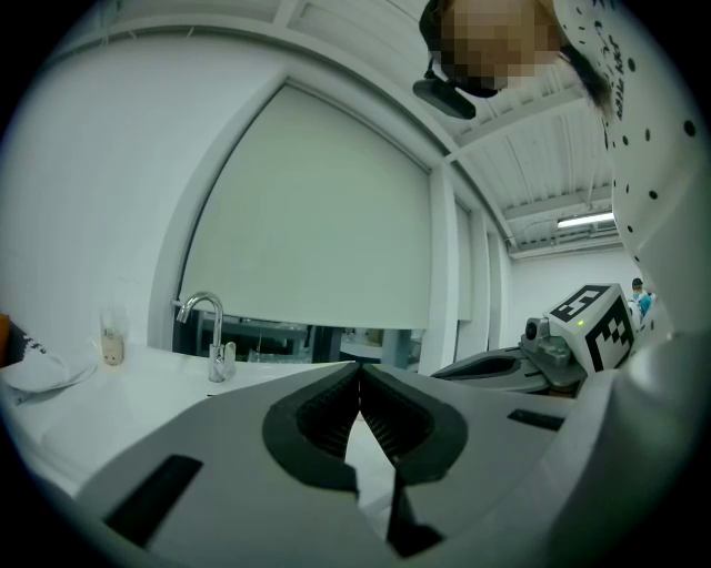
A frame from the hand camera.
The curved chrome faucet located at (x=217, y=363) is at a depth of 346mm.
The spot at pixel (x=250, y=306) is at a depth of 635mm.
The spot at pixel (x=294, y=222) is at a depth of 749mm.
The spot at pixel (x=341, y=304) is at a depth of 867mm.
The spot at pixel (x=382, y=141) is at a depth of 1110mm.
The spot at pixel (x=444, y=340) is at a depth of 1136mm.
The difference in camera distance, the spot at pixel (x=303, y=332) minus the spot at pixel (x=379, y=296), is 256mm.
